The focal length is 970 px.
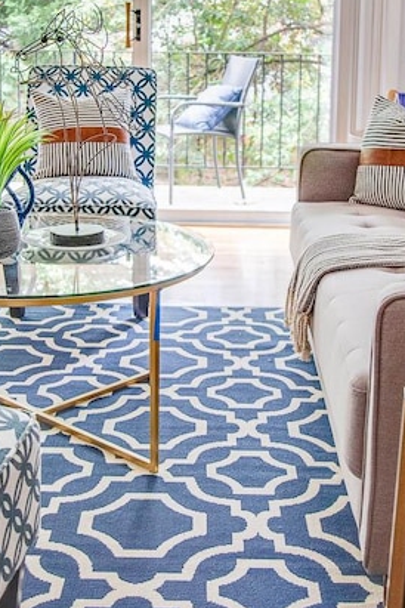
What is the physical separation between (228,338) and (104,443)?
979 millimetres

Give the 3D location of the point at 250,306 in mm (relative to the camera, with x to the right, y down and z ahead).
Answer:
(190, 7, 3848)

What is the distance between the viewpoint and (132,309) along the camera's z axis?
147 inches

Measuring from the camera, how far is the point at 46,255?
2590mm

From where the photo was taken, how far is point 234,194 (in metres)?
6.11

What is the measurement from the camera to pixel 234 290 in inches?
161

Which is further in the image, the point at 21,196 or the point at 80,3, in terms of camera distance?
the point at 80,3

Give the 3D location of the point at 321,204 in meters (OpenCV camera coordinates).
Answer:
(0.44, -0.37, 3.57)

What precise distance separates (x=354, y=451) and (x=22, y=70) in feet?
13.5

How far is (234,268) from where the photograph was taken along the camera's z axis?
444 centimetres

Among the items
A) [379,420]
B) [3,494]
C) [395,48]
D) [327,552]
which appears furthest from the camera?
[395,48]

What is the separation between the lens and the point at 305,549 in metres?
2.17

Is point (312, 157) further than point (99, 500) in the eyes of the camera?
Yes

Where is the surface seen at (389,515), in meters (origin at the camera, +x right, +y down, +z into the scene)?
(0.35, 0.39, 1.87)

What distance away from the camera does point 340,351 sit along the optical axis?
2.18 m

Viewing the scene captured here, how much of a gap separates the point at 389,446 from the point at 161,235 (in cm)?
120

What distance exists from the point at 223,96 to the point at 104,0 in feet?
3.23

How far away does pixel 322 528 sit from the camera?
2.25 metres

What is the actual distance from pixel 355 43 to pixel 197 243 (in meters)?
2.56

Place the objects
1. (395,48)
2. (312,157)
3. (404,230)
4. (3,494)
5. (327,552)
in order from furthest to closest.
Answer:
(395,48), (312,157), (404,230), (327,552), (3,494)

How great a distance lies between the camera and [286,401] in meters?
2.93

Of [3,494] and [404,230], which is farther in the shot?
[404,230]

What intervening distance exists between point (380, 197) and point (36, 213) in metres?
1.25
